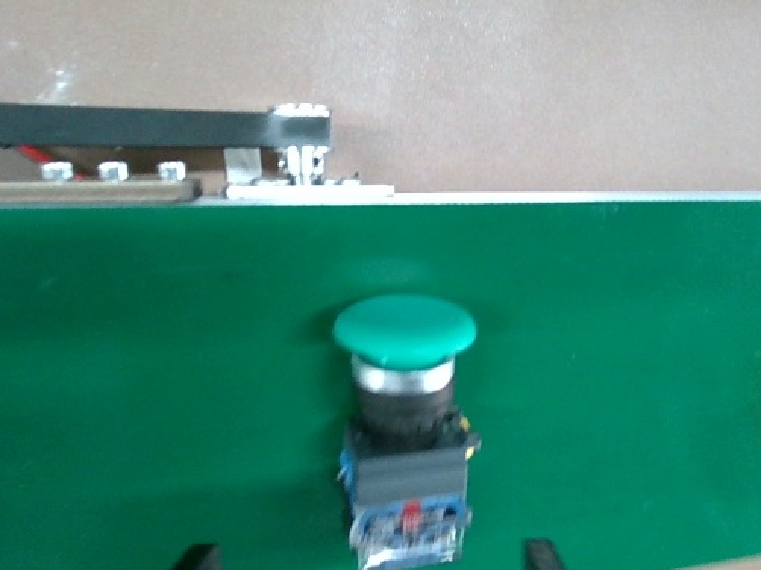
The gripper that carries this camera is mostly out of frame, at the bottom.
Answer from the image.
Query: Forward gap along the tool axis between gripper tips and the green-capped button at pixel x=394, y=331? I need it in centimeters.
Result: 0.6 centimeters
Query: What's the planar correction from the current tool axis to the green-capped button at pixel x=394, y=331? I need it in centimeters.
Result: right: 0.6 centimeters, up: 6.4 centimeters
